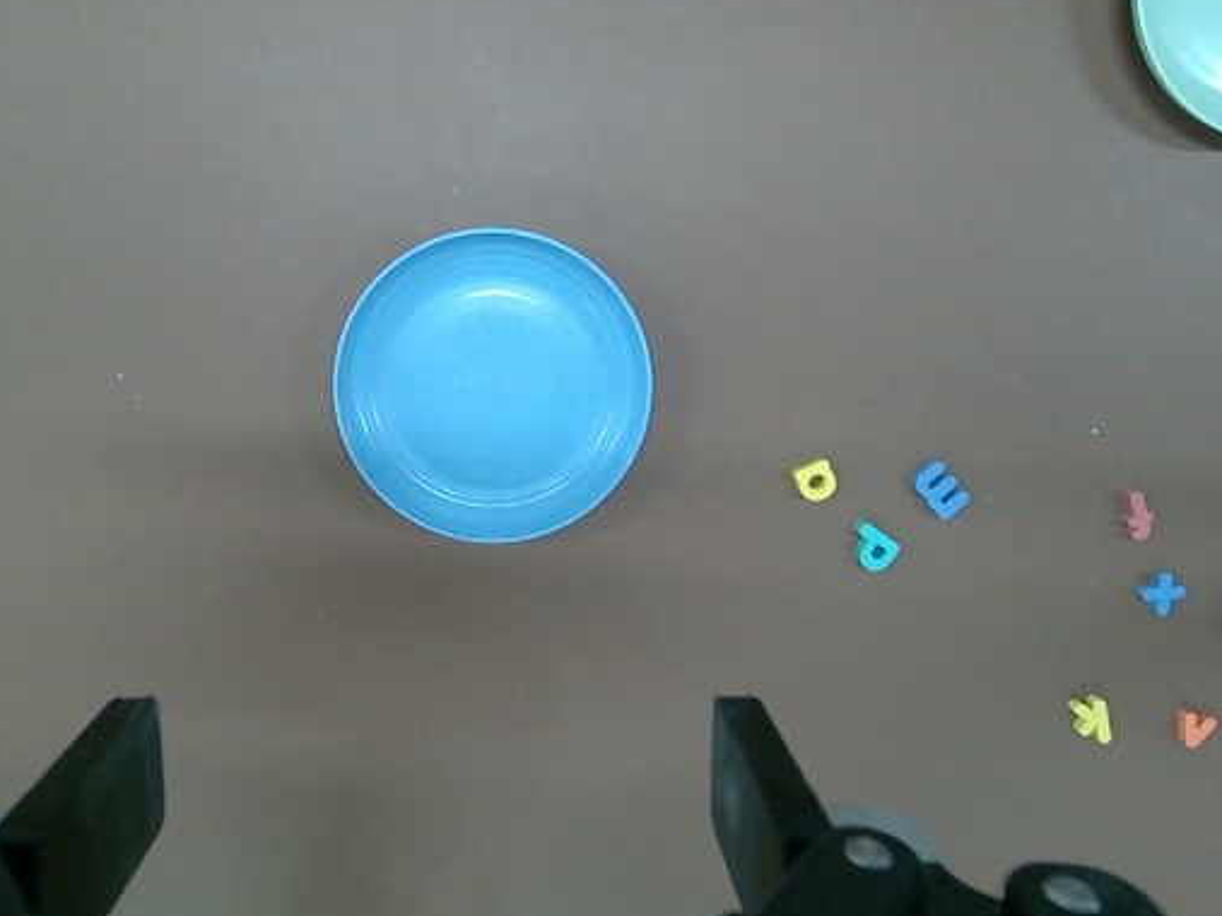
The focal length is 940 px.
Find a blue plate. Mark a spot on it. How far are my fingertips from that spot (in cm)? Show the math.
Where the fingertips would meet: pixel (440, 718), depth ≈ 16.4 cm
Blue plate: pixel (492, 386), depth ≈ 60.1 cm
Ahead = object depth - fingertip depth = 60.1 - 16.4 = 43.7 cm
Right of the fingertips ≈ 0.6 cm
Down from the fingertips ≈ -4.8 cm
Total distance = √(ahead² + right² + down²) = √(43.7² + 0.6² + (-4.8)²) = 44.0 cm
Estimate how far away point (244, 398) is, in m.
0.604
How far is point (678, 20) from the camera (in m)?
0.577
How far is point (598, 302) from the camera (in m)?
0.587
